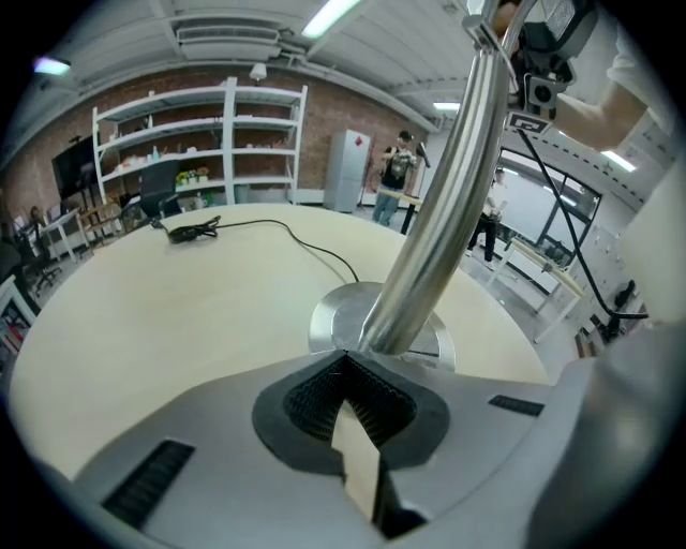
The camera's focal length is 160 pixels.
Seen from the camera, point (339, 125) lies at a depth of 2510 millimeters.
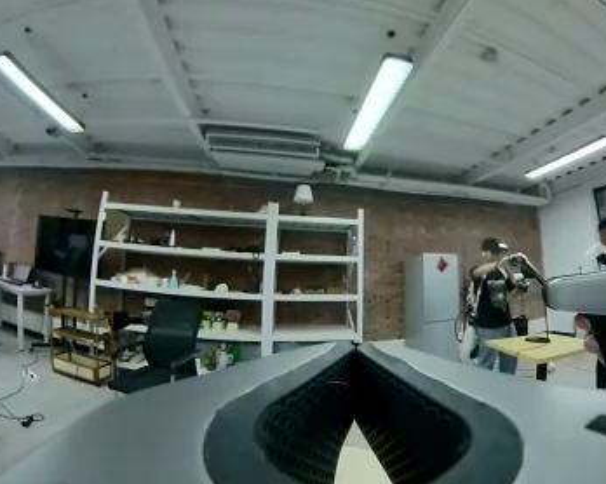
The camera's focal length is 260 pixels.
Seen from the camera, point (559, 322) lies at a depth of 3262 millimeters.
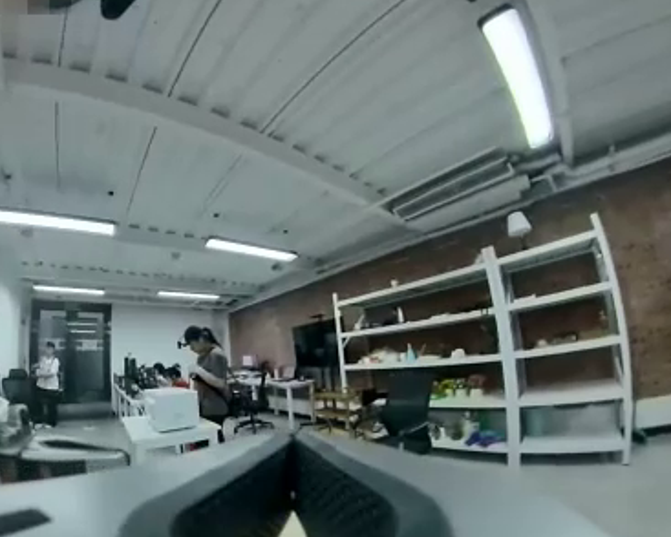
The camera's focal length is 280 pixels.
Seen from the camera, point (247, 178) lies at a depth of 2449 millimeters.
